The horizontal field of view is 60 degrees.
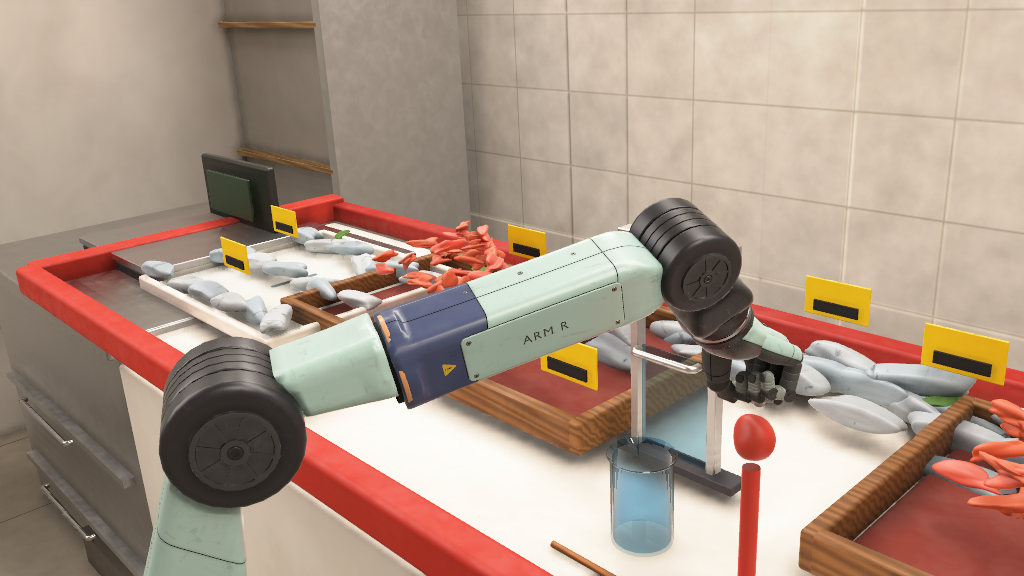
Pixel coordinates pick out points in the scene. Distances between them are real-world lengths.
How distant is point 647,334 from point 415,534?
33.20 inches

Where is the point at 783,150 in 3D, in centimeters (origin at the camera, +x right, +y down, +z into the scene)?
(89.8, -45.5, 295.1)

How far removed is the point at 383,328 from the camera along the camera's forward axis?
0.667m

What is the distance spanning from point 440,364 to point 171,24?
3.544m

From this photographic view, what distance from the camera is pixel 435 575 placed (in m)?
1.178

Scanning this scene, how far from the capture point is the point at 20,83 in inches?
133.39

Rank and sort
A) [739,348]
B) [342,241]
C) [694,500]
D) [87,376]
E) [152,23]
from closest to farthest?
[739,348] < [694,500] < [87,376] < [342,241] < [152,23]

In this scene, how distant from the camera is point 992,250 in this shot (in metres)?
2.550

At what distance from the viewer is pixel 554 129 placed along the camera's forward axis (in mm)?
3693

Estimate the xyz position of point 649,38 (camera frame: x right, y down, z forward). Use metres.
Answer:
(0.497, -0.902, 3.227)

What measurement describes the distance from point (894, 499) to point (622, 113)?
2.346 meters

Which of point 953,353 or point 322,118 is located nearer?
point 953,353

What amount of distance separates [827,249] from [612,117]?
986 mm

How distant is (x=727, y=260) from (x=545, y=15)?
3049mm

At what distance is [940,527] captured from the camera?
3.934ft

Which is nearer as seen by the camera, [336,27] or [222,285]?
[222,285]

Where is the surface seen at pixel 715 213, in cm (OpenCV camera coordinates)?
(73.3, -26.8, 321.5)

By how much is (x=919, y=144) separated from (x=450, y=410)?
5.726 ft

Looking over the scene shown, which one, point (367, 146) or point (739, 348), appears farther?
point (367, 146)

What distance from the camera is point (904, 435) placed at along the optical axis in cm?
150.4

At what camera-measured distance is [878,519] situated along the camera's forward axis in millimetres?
1228

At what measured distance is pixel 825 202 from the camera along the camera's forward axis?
289.0 cm

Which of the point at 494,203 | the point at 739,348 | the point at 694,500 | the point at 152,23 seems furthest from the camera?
the point at 494,203
